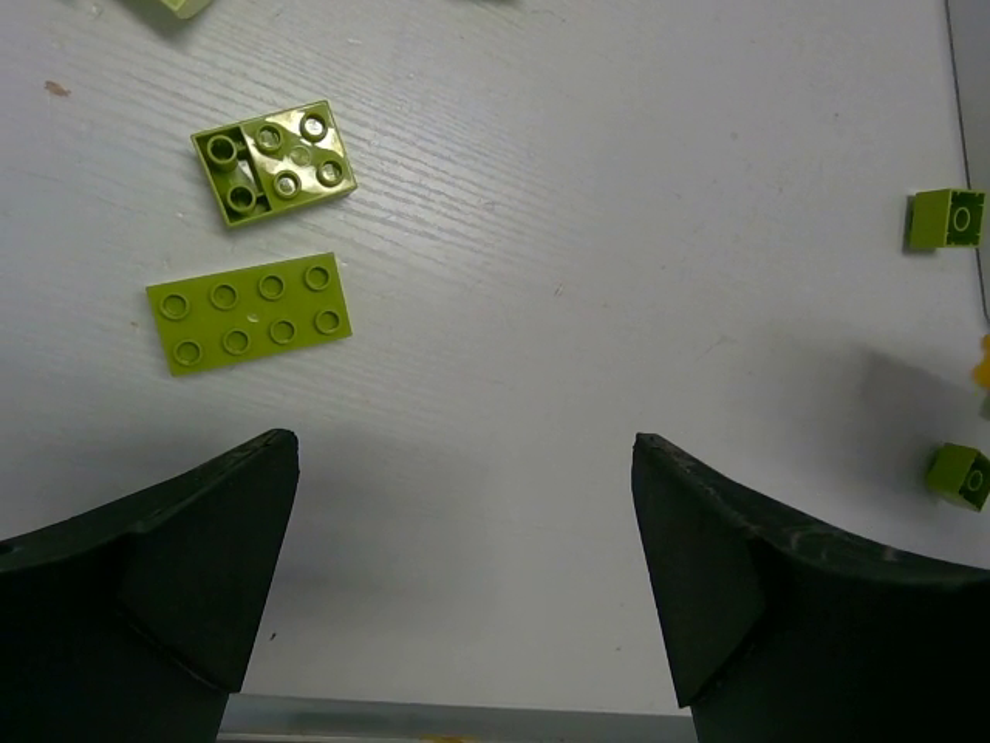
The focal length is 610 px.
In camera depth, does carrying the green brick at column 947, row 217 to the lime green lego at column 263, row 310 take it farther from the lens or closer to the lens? closer
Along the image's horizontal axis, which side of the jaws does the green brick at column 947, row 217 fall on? right
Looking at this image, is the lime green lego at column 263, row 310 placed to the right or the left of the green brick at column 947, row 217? left
